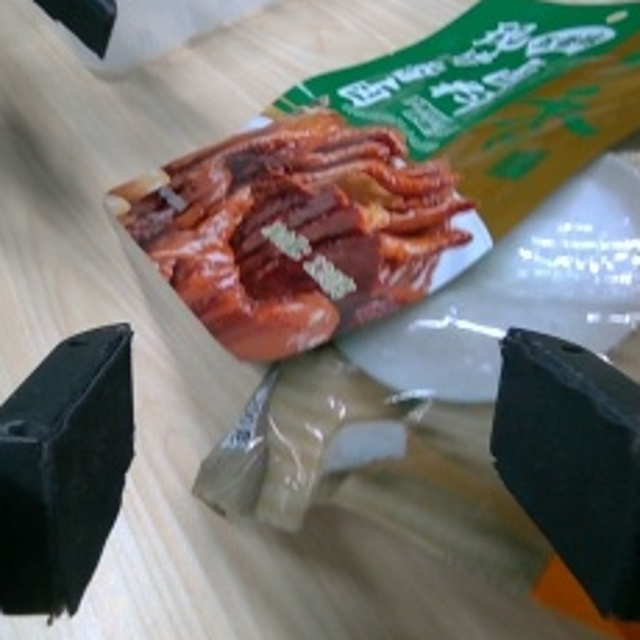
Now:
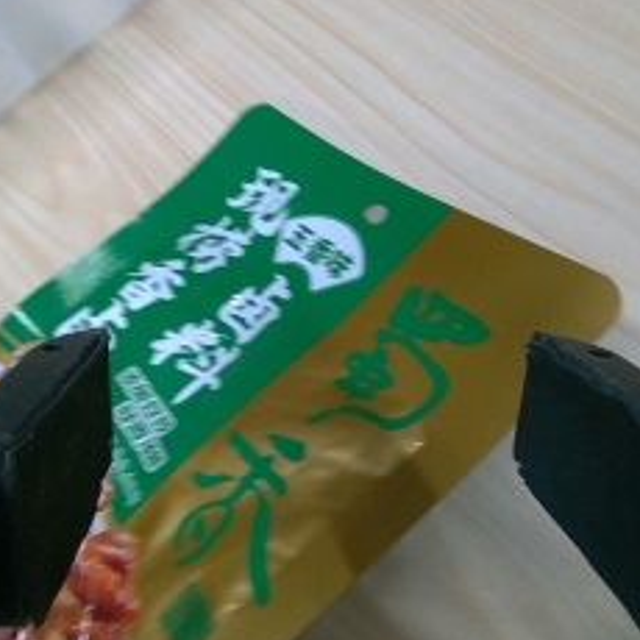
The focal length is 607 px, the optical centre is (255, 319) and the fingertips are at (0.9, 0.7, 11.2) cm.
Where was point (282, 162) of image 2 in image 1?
[521, 16]
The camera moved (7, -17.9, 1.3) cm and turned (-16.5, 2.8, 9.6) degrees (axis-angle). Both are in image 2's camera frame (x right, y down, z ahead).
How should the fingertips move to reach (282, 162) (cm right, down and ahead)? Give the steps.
Same point in image 1: (521, 16)
Lens distortion: small
Without the rotation = (521, 16) rotated by (16.5, -2.8, -9.6) degrees = (462, -288)
Parallax in y = -288 - 162 = -450 px
Pixels from centre = -288 - 319 = -607 px
Depth = (focal length * move down - pixels from centre * move ahead) / parallax = (607 * (-17.9) - (-607) * 1.3) / (-450) = (-10865.3 - (-789.1)) / (-450) = -10076.2 / (-450) = 22.4 cm
Right of the camera = (x - centre x) * depth / focal length = (282 - 255) * 22.4 / 607 = 1.0 cm
Down from the camera = (y - centre y) * depth / focal length = (162 - 319) * 22.4 / 607 = -5.8 cm
From the fingertips = (right, down, depth) - fingertips = (1.0, -5.8, 22.4) - (0.9, 0.7, 11.2) = (0.1, -6.5, 11.2) cm
Would the fingertips close on that exact spot? no
